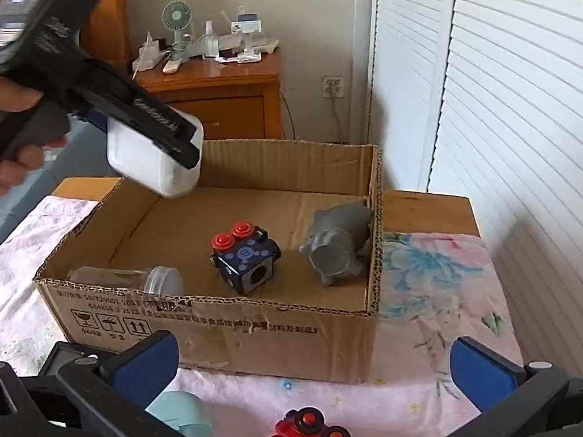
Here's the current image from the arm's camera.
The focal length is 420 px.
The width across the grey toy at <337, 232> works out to 4.6 centimetres.
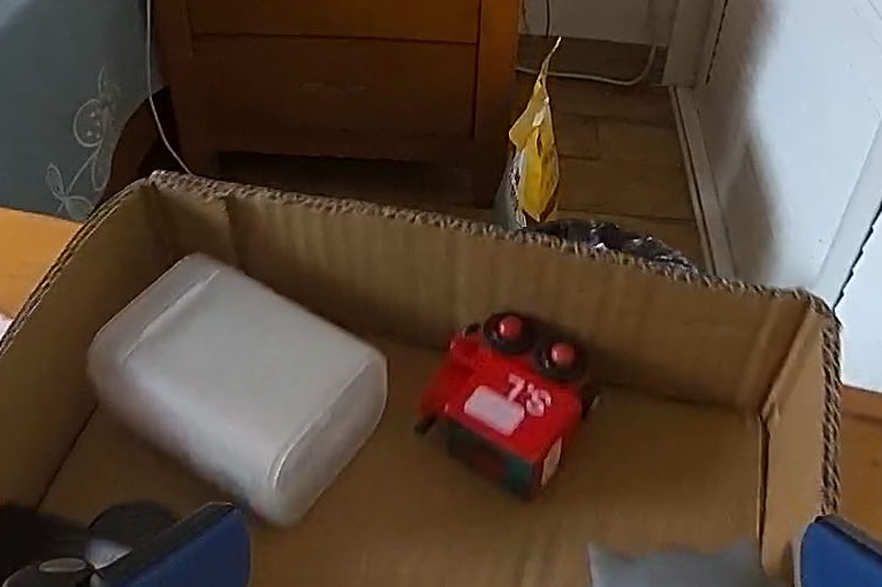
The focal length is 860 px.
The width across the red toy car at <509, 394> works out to 5.1 centimetres.
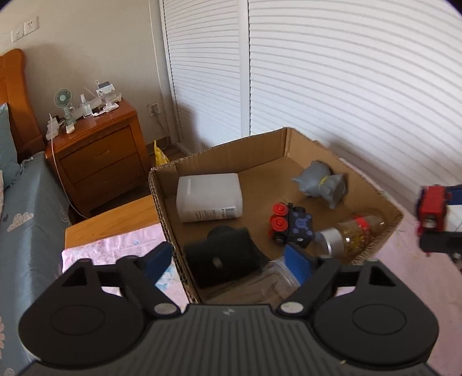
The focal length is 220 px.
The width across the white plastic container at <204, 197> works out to 8.3 centimetres.
